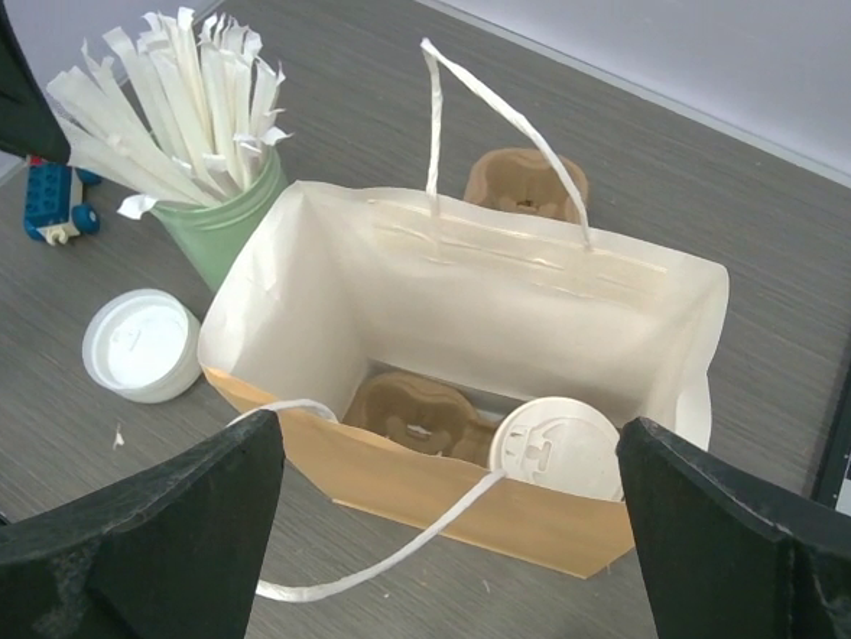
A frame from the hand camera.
Query: how far do the fingers have to go forward to get to the paper bag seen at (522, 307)
Round it.
Result: The paper bag: 0.17 metres.
Query: How far sideways must you move the gripper to be aligned with the paper bag? Round it.
Result: That's 0.04 metres right.
